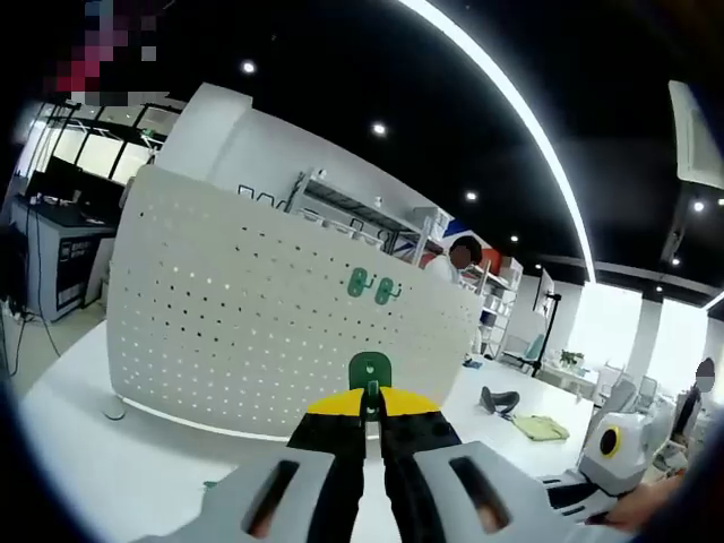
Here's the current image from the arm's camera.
[INFO] the white perforated mounting plate at (249, 327) distance from the green hook at (368, 369) (inches): 9.0
[INFO] the surface at (403, 428) distance from the surface at (208, 229) (inches): 11.9
[INFO] the surface at (411, 247) distance from the surface at (386, 324) (inches): 121.4
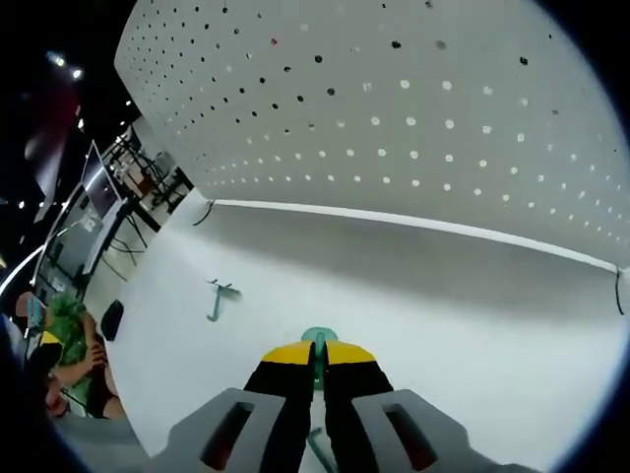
[INFO] the loose green hook at (217, 302) distance from the pegboard at (394, 99) (inches): 9.5
[INFO] the surface at (197, 126) distance from the surface at (364, 170) (inches): 8.0
[INFO] the surface at (332, 199) distance from the surface at (396, 223) (inches): 2.7
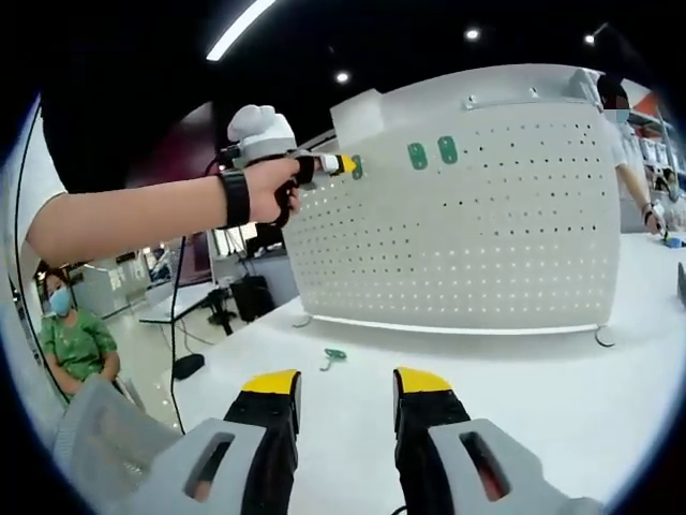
[INFO] the white counter at (515, 374) distance from the surface at (524, 284) (inches): 5.6
[INFO] the surface at (268, 138) distance from the surface at (281, 296) (inches): 96.4
[INFO] the surface at (500, 145) distance from the surface at (306, 356) (inches): 19.6
